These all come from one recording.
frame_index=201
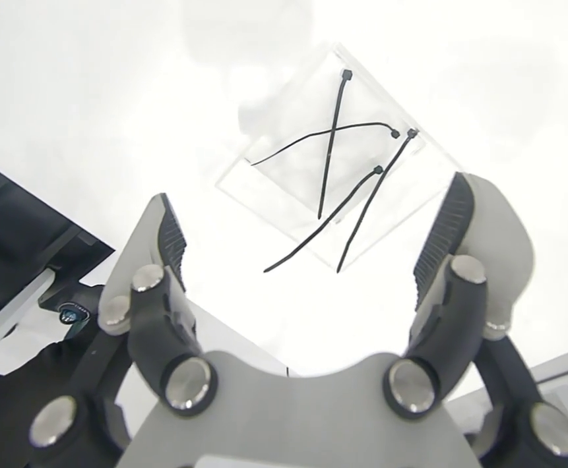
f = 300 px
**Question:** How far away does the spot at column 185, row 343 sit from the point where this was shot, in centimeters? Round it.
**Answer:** 8

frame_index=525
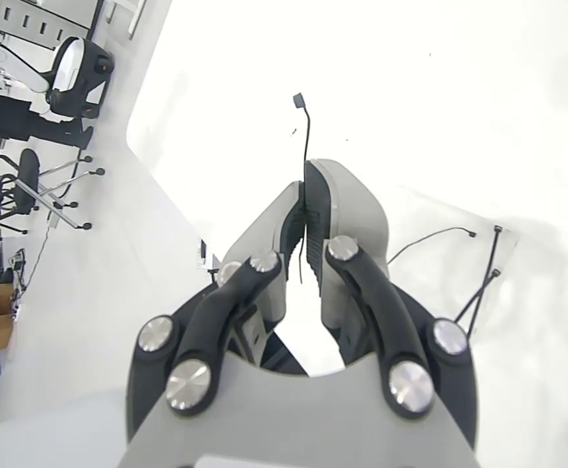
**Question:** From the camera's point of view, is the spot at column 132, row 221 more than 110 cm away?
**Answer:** Yes

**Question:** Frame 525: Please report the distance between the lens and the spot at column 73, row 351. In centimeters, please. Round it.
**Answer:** 267

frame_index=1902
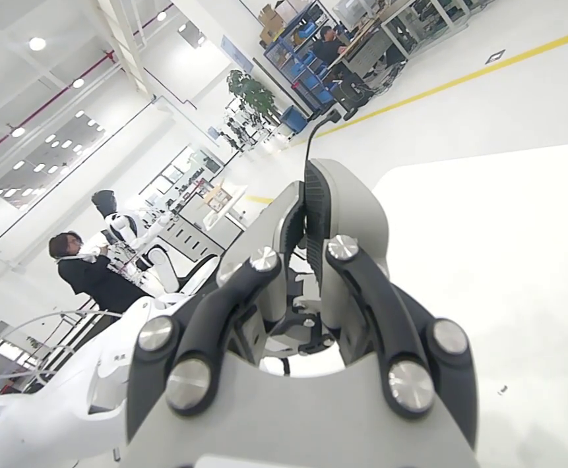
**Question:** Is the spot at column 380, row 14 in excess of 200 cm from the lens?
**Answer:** Yes

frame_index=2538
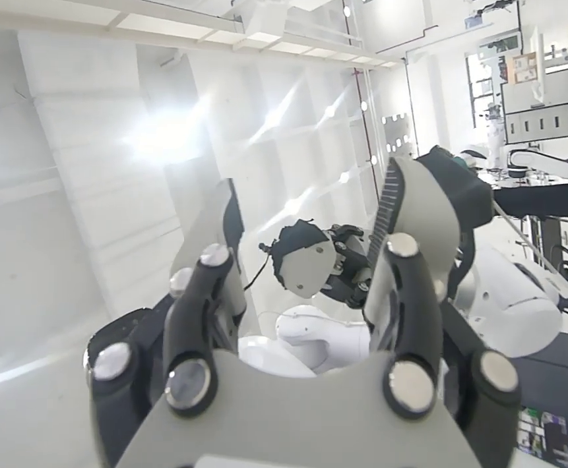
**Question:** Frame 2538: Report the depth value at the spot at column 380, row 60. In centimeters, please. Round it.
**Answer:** 628

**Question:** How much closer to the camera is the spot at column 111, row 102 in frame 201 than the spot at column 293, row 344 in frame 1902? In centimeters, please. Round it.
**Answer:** 7

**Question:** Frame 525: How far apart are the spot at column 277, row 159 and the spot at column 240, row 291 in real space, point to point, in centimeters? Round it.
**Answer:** 30

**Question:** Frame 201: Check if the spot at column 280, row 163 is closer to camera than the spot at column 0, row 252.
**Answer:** Yes

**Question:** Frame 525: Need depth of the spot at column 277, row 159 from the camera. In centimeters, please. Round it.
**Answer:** 36

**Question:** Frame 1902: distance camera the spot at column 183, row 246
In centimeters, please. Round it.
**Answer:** 367

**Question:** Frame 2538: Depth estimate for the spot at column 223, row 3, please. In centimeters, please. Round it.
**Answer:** 473

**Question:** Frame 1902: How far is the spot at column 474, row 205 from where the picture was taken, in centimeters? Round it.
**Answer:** 49

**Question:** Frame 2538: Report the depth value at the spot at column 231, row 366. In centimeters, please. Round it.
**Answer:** 7

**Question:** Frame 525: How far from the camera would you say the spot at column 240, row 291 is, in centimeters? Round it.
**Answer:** 8

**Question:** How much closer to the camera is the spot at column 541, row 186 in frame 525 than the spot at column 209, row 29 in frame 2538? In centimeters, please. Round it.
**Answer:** 420

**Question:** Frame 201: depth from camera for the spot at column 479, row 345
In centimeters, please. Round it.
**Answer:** 7

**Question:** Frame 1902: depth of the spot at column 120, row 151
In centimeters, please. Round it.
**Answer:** 641

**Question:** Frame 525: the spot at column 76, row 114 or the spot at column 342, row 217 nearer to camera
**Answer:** spot at column 342, row 217

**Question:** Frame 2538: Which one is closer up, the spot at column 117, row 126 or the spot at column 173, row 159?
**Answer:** spot at column 117, row 126

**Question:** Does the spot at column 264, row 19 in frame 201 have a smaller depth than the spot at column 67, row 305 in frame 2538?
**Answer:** Yes

